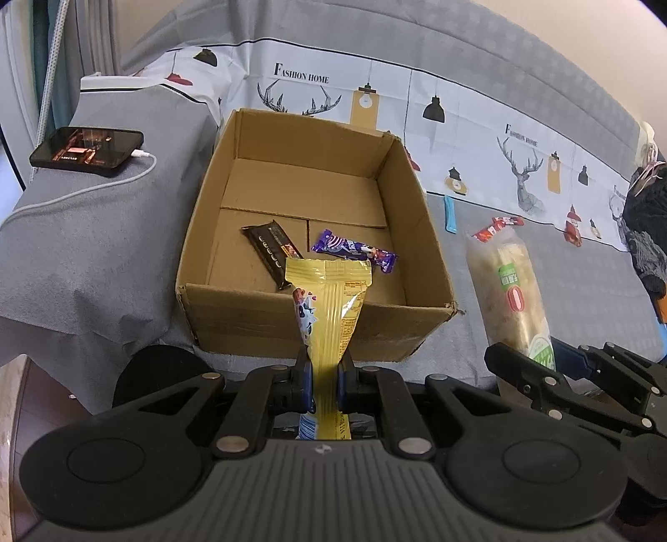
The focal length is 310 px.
[INFO] sensor-to-surface at <166, 258> distance: 33.3 centimeters
[INFO] direct distance the box at <257, 321>–the surface at <346, 245>: 17.8 centimeters
[INFO] camera distance the surface at <536, 198> minus the surface at <377, 170>: 15.8 centimeters
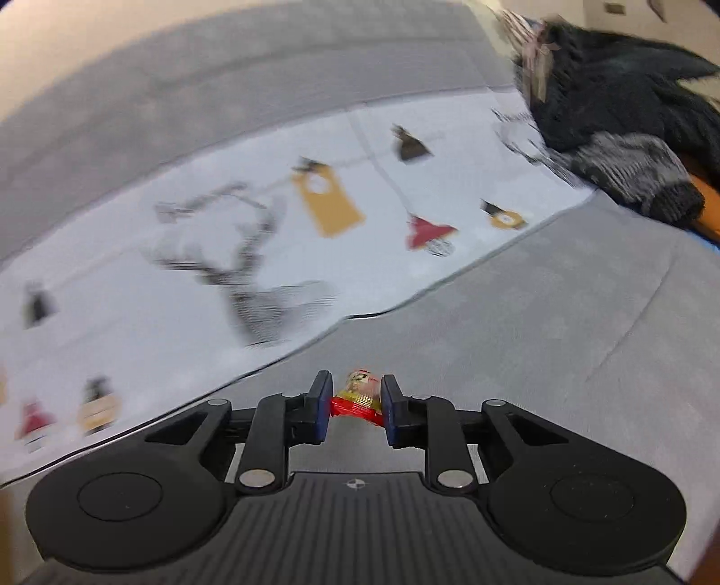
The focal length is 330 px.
[INFO] sensor-to-dark fuzzy garment at <617, 112> distance: 47.4 centimeters
[INFO] direct distance the surface at <309, 276>–the dark fuzzy garment at <617, 112>: 72.9 centimeters
[INFO] camera distance the surface at <534, 171> minus the surface at <451, 440>: 44.8 centimeters
